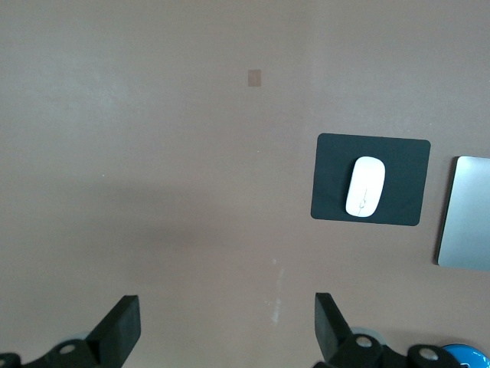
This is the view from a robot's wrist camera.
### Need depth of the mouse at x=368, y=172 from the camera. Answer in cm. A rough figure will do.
The camera is 54 cm from the mouse at x=368, y=172.

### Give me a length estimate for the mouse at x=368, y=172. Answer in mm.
Roughly 111 mm at its longest.

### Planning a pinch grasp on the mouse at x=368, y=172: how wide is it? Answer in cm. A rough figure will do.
About 6 cm across.

